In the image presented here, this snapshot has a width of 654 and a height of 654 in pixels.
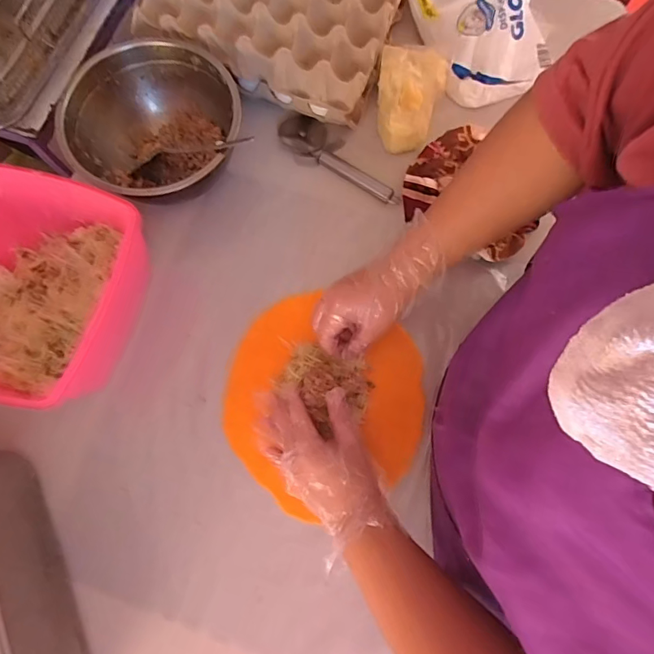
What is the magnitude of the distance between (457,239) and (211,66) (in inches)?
13.63

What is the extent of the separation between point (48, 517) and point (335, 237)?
17.31 inches

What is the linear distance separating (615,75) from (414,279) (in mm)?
205

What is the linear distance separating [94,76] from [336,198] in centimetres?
31.3

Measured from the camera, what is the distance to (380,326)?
0.437 metres

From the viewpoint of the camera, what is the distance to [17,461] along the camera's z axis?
1.501ft

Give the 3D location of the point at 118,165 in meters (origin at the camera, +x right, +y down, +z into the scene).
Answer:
(-0.257, -0.200, 0.543)

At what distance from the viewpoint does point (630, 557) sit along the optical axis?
14.3 centimetres

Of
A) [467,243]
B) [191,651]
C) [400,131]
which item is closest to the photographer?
[467,243]

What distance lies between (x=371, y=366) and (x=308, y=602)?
0.249m

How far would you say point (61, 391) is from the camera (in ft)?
1.297

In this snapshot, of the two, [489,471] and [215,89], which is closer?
[489,471]

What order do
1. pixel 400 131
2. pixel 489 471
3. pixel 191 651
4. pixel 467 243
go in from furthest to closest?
pixel 400 131 > pixel 191 651 > pixel 467 243 > pixel 489 471

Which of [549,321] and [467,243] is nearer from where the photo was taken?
[549,321]

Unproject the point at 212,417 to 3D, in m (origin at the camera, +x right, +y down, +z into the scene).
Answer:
(-0.130, 0.103, 0.499)

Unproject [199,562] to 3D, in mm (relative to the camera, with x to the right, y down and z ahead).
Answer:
(-134, 248, 463)

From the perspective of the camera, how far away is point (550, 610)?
183 millimetres

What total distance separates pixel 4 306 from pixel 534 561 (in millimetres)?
534

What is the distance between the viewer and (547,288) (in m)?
0.238

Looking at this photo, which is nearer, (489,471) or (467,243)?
(489,471)

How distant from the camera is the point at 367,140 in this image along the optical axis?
580mm

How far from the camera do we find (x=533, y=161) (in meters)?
0.345

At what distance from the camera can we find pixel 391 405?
0.484 metres
